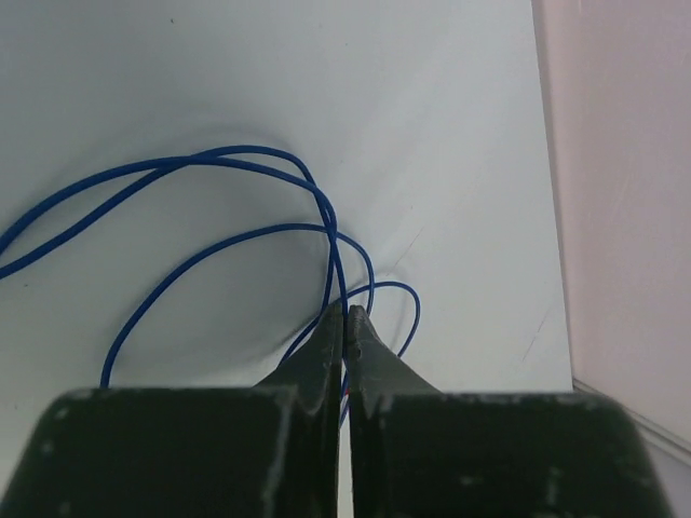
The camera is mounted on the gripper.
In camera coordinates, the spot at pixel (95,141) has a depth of 3.2 inches.
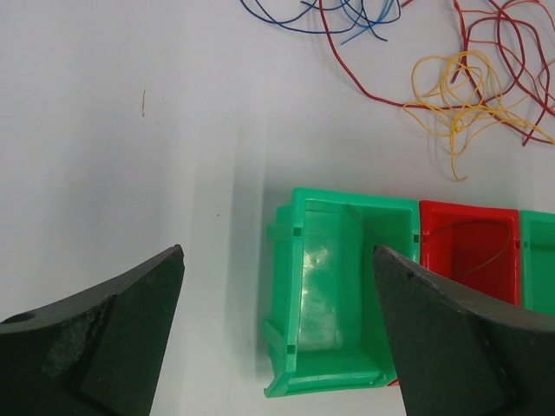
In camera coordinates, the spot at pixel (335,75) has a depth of 14.7 inches.
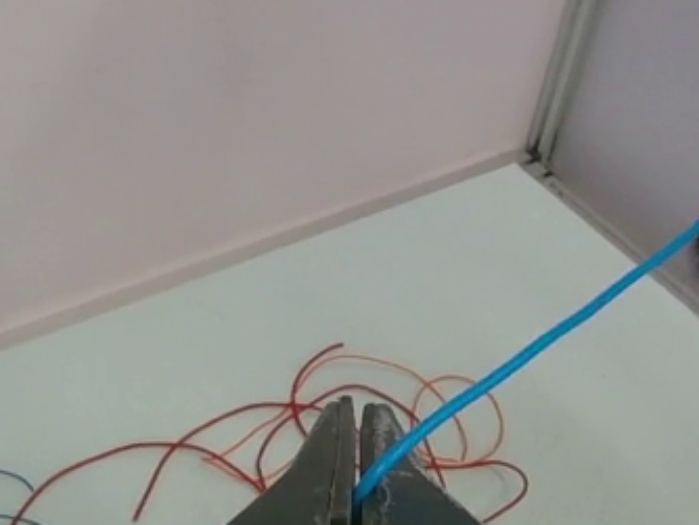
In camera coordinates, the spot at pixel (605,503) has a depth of 25.7 inches.
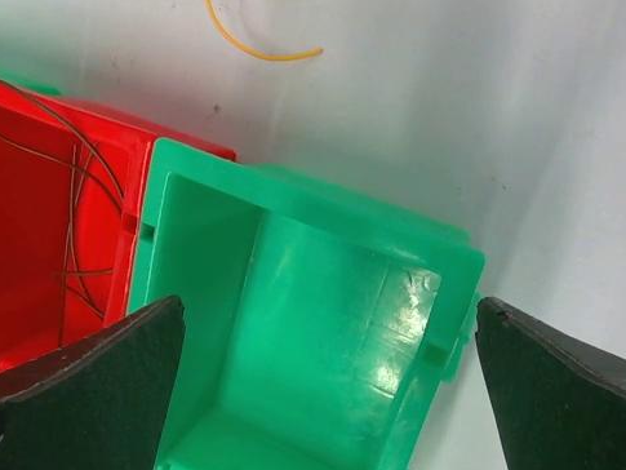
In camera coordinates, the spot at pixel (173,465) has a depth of 9.7 inches.
